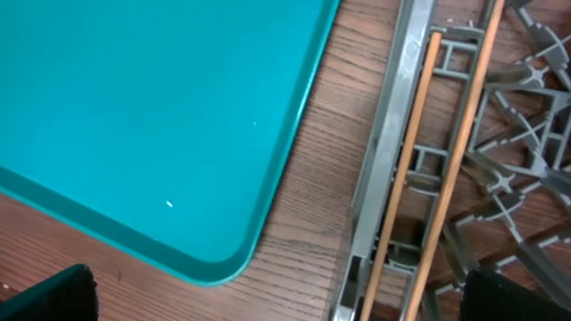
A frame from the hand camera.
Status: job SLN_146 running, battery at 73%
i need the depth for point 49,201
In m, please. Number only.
0.361

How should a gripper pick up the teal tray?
Pinch it by its raised rim

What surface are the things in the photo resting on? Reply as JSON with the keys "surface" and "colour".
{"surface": "wood-grain surface", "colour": "brown"}

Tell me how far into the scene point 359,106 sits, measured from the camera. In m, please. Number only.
0.286

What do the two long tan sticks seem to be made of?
Wood or bamboo

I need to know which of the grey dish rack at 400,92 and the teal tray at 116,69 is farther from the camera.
teal tray

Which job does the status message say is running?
The job that is running is SLN_146.

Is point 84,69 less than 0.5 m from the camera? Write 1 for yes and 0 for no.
1

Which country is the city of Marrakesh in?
Marrakesh is in Morocco.

